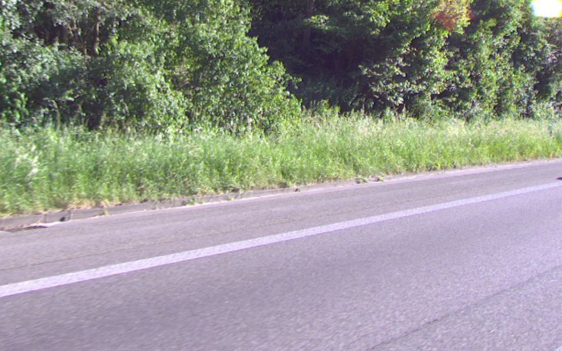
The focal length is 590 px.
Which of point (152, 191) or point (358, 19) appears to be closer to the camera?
point (152, 191)

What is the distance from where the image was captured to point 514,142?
21216 mm

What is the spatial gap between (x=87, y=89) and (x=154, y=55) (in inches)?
79.5

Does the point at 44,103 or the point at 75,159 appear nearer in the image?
the point at 75,159

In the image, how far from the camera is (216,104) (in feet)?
51.1

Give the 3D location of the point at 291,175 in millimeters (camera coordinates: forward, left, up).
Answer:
(12550, -181, 5)

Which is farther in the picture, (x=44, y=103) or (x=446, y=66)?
(x=446, y=66)

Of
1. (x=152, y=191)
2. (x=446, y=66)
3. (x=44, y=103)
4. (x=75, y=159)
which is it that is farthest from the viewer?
(x=446, y=66)

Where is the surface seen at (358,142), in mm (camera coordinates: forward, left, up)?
(14620, -1831, 792)

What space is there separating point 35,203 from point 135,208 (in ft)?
5.35

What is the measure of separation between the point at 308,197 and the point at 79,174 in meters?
4.05

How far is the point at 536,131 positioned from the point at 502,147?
4767mm

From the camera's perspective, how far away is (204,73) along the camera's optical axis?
15.3 m

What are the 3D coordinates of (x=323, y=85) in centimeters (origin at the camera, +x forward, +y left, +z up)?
(2143, -149, 315)

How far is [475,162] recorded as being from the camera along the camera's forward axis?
18.6 m

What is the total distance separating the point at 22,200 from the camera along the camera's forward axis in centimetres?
813

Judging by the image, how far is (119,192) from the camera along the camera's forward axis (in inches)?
373

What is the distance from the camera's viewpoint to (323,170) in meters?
13.3

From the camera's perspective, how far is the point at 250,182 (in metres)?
11.6

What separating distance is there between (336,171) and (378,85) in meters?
8.93

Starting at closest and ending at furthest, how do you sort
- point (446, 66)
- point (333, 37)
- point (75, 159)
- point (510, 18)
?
point (75, 159) → point (446, 66) → point (333, 37) → point (510, 18)

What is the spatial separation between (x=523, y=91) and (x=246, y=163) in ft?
76.4

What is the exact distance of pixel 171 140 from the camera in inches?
494
